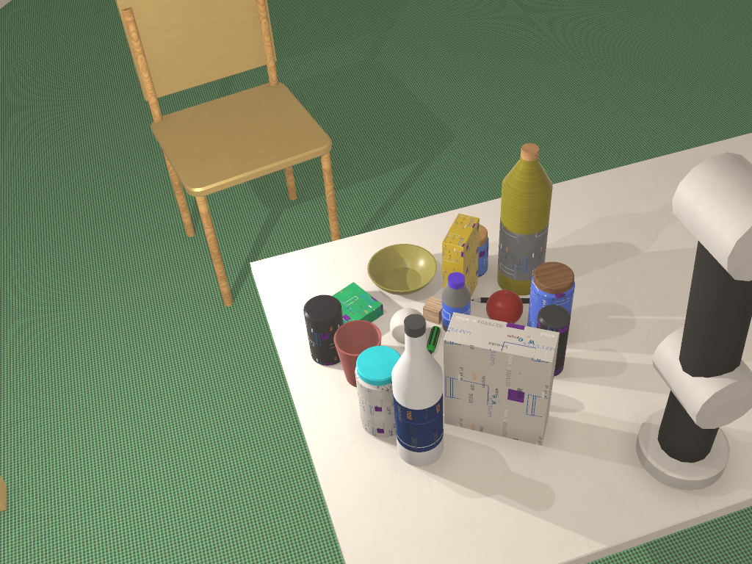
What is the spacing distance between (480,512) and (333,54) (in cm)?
277.5

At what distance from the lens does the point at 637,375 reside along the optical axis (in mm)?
1462

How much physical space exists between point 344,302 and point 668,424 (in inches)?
24.44

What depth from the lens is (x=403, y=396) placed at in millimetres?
1241

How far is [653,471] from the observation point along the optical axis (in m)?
1.30

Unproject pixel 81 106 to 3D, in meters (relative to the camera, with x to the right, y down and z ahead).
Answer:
(-1.228, -0.733, 3.518)

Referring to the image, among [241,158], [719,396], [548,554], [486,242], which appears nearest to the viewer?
[719,396]

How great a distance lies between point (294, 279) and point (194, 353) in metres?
0.91

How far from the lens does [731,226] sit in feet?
3.07

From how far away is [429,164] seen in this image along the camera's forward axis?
3077mm

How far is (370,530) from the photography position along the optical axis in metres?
1.28

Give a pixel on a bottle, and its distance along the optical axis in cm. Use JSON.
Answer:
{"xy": [418, 398], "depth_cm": 123.4}

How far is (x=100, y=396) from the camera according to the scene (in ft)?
7.86

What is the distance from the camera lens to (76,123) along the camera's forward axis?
3427 millimetres

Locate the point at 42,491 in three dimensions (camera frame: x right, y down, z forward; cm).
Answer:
(-86.1, 54.1, 217.9)

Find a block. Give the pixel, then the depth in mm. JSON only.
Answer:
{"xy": [433, 311], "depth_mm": 1557}

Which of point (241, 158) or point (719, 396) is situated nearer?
point (719, 396)

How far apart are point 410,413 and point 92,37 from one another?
330.4 centimetres

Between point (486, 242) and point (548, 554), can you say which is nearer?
point (548, 554)
